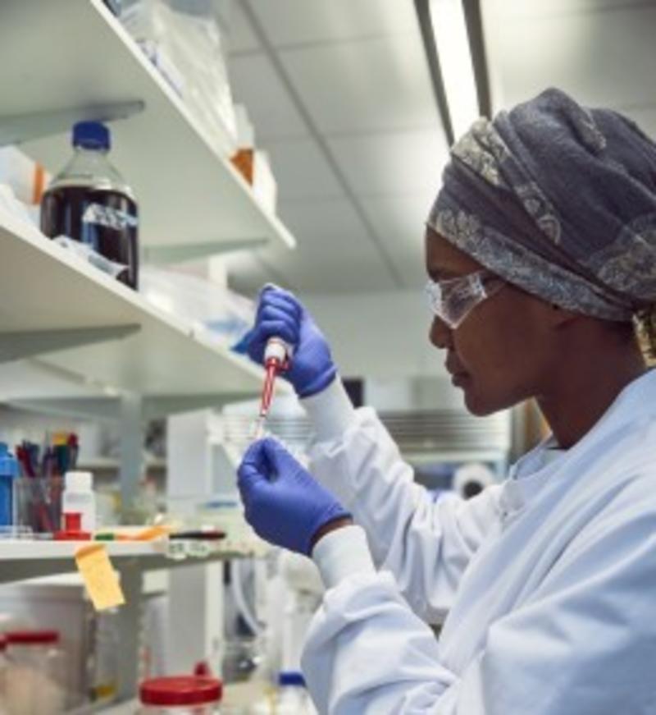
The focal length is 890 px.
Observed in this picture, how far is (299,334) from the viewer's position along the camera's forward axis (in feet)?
5.45

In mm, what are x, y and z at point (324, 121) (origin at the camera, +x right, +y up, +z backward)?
(-16, 995, -3740)

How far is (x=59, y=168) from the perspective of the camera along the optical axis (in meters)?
1.82

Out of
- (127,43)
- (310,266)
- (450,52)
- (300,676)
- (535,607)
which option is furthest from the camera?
(310,266)

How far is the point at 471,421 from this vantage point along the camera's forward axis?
5.66 metres

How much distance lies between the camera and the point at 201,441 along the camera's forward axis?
2.82 m

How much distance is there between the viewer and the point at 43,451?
4.53ft

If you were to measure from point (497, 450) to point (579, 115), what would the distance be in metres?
4.60

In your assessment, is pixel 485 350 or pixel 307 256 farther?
pixel 307 256

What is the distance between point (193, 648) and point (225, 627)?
0.43 m

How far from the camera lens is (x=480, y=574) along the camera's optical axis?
3.97 feet

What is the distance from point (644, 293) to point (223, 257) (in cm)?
197

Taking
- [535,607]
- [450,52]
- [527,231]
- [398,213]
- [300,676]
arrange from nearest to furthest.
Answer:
[535,607], [527,231], [300,676], [450,52], [398,213]

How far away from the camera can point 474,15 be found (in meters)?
2.51

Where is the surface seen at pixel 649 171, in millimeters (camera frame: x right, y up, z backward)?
(398, 231, -1098)

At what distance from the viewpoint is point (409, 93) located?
3.48 metres

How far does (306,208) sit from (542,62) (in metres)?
1.79

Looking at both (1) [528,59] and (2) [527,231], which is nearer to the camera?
(2) [527,231]

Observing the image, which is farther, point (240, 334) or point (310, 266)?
point (310, 266)

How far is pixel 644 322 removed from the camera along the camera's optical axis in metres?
1.14

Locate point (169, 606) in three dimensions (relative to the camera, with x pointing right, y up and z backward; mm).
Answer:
(-476, -745, -2652)

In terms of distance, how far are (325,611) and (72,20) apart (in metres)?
0.87

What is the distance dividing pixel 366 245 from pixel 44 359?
361cm
